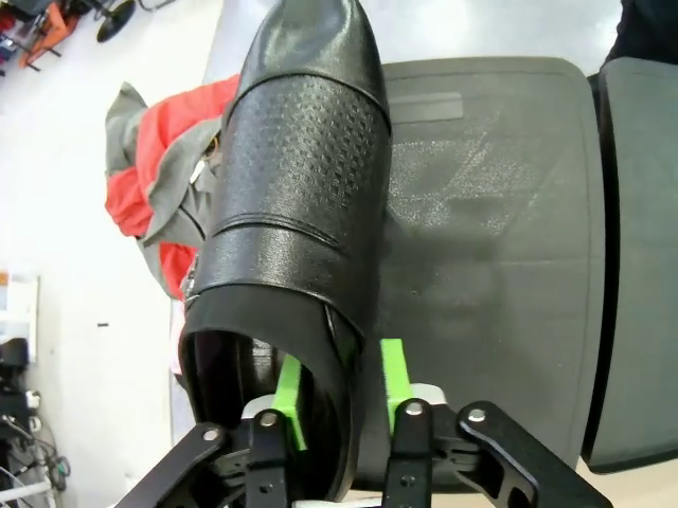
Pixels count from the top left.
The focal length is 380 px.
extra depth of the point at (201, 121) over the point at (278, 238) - 0.32 m
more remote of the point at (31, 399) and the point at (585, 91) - the point at (31, 399)
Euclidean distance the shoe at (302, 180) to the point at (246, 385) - 0.11 m
